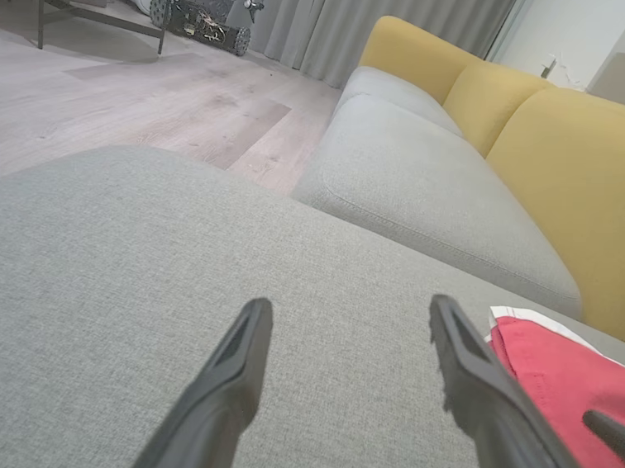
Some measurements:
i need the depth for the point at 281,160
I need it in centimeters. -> Roughly 166.3 centimeters
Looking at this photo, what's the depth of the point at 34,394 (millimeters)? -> Roughly 196 millimeters
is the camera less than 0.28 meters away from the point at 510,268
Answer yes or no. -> No
